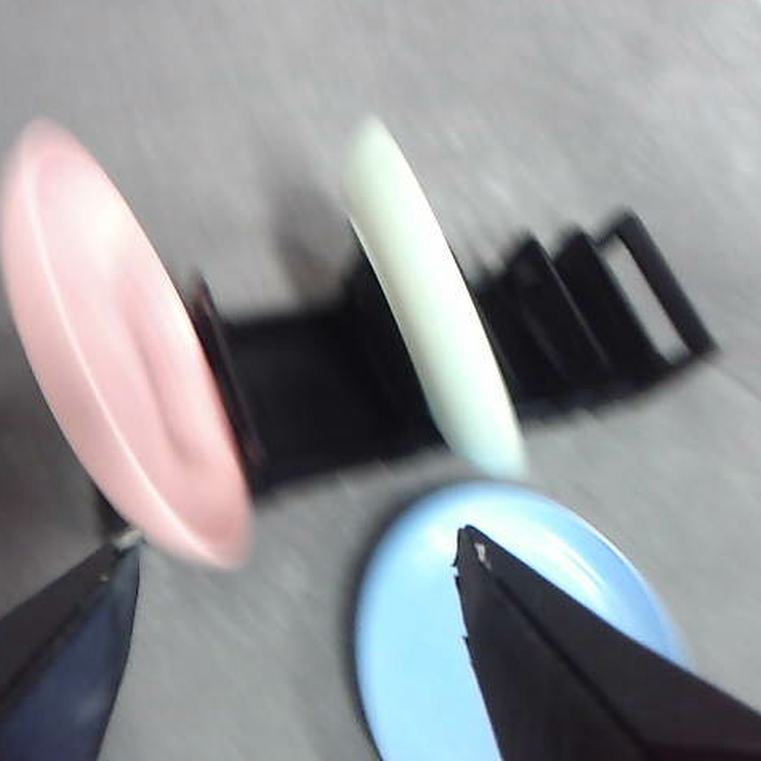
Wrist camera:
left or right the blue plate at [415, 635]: Right
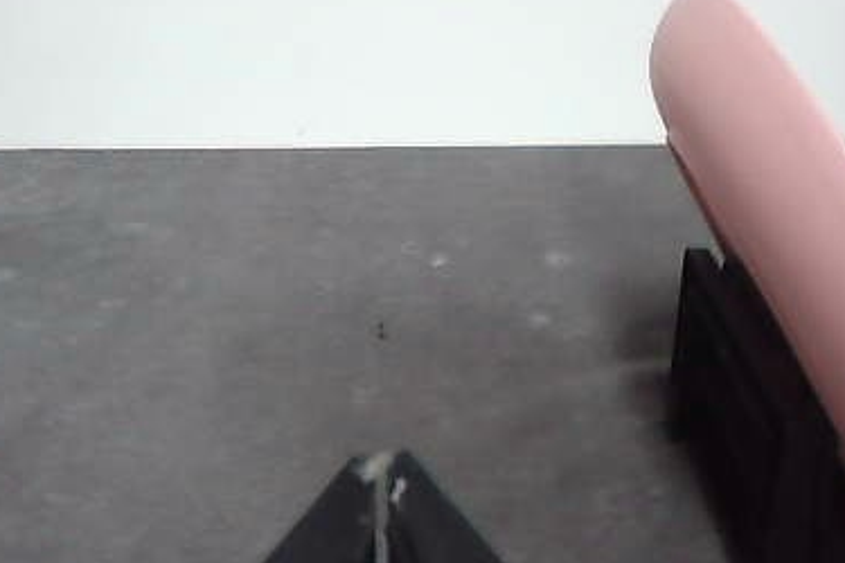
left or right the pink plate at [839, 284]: Right
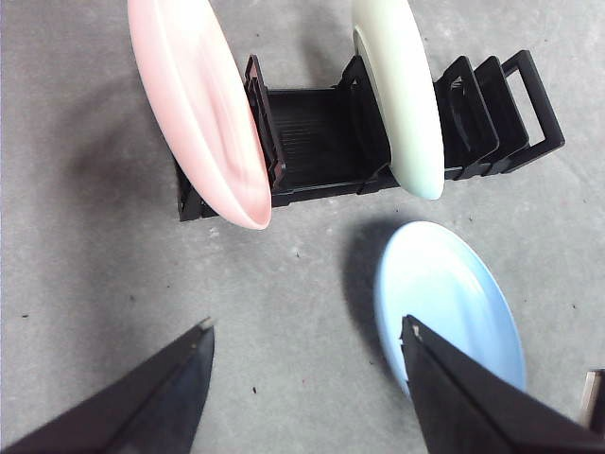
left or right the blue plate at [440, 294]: Right
